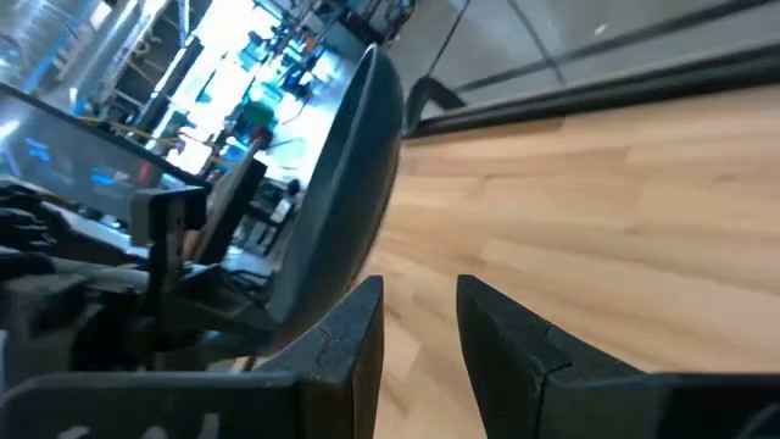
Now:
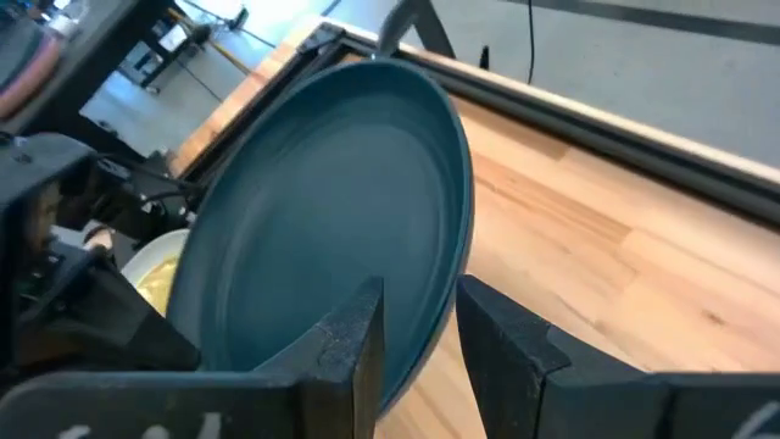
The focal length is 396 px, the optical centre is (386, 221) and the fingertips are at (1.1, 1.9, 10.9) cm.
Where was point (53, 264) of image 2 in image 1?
[185, 270]
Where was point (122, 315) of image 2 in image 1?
[229, 305]
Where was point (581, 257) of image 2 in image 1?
[592, 187]
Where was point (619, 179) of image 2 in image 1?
[612, 118]
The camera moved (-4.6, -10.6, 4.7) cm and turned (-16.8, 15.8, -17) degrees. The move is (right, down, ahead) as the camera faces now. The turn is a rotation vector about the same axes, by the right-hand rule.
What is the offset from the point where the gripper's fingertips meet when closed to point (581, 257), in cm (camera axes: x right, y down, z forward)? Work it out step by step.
Same point in image 1: (592, 187)
Lens distortion: small
Corrected for the turn = (592, 187) rotated by (16.8, -15.8, 17) degrees = (492, 119)
Disparity in y = 119 - 257 = -138 px
Pixels from centre = 119 - 221 = -102 px
Depth = (focal length * move down - pixels from centre * move ahead) / disparity = (396 * (-10.6) - (-102) * 4.7) / (-138) = (-4197.6 - (-479.4)) / (-138) = -3718.2 / (-138) = 26.9 cm
Right of the camera ≈ 13.4 cm
Down from the camera ≈ 2.5 cm
From the fingertips = (right, down, depth) - fingertips = (13.4, 2.5, 26.9) - (1.1, 1.9, 10.9) = (12.3, 0.6, 16.0) cm
If I closed now, would that point be between the fingertips? no
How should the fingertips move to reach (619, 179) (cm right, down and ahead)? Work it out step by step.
Same point in image 1: (612, 118)
Lens distortion: small
Corrected for the turn = (612, 118) rotated by (16.8, -15.8, 17) degrees = (534, 60)
Disparity in y = 60 - 179 = -119 px
Pixels from centre = 60 - 221 = -161 px
Depth = (focal length * move down - pixels from centre * move ahead) / disparity = (396 * (-10.6) - (-161) * 4.7) / (-119) = (-4197.6 - (-756.7)) / (-119) = -3440.9 / (-119) = 28.9 cm
Right of the camera ≈ 17.2 cm
Down from the camera ≈ -3.1 cm
From the fingertips = (right, down, depth) - fingertips = (17.2, -3.1, 28.9) - (1.1, 1.9, 10.9) = (16.1, -5.0, 18.0) cm
If I closed now, would that point be between the fingertips? no
